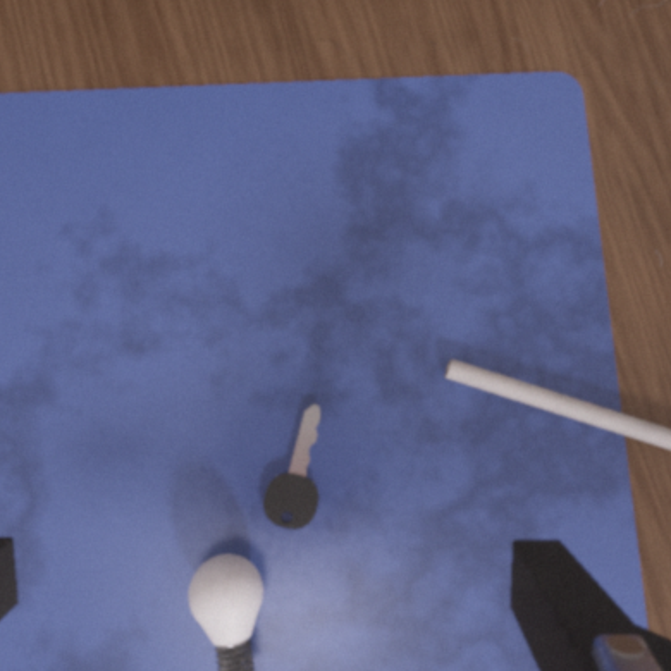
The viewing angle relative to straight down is 9°.
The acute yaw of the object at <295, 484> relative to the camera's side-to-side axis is 75°.
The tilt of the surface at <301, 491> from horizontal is 1°.
